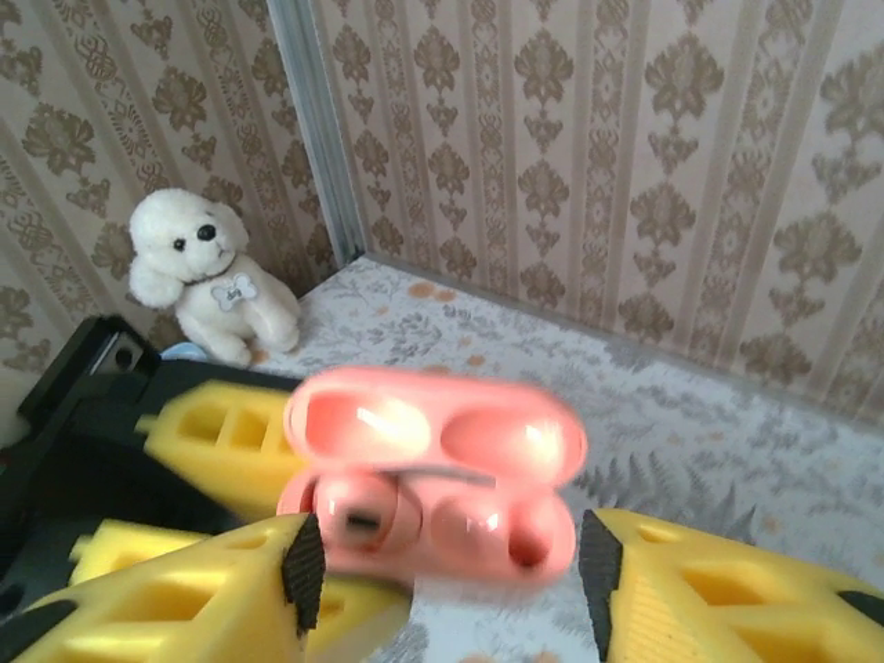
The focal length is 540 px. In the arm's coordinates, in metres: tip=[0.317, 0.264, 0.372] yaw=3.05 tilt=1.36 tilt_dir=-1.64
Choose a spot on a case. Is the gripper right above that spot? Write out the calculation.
Case: at (428, 468)
Going straight down, the gripper lands at: (464, 594)
Error right in the image: about -0.005 m
Error up in the image: about 0.019 m
Image right, in the arm's axes = (cos(yaw), sin(yaw)) = (cos(3.05), sin(3.05)) = (-0.996, 0.091)
Image up, in the arm's axes = (-sin(yaw), cos(yaw)) = (-0.091, -0.996)
Move = error right * image right + error up * image up = -0.005 * (-0.996, 0.091) + 0.019 * (-0.091, -0.996) = (0.003, -0.019) m
Target = tip + move = (0.317, 0.264) + (0.003, -0.019) = (0.320, 0.245) m
Distance to move = sqrt(0.003^2 + (-0.019)^2) = 0.019 m
Lined up (within 0.02 m)? 0.019 < 0.02, so yes
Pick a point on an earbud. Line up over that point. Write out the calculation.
Earbud: at (362, 508)
Going straight down, the gripper lands at: (464, 594)
Error right in the image: about -0.018 m
Error up in the image: about 0.011 m
Image right, in the arm's axes = (cos(yaw), sin(yaw)) = (cos(3.05), sin(3.05)) = (-0.996, 0.091)
Image up, in the arm's axes = (-sin(yaw), cos(yaw)) = (-0.091, -0.996)
Move = error right * image right + error up * image up = -0.018 * (-0.996, 0.091) + 0.011 * (-0.091, -0.996) = (0.017, -0.013) m
Target = tip + move = (0.317, 0.264) + (0.017, -0.013) = (0.334, 0.251) m
Distance to move = sqrt(0.017^2 + (-0.013)^2) = 0.021 m
Lined up before the move (within 0.02 m)? 0.021 >= 0.02, so no
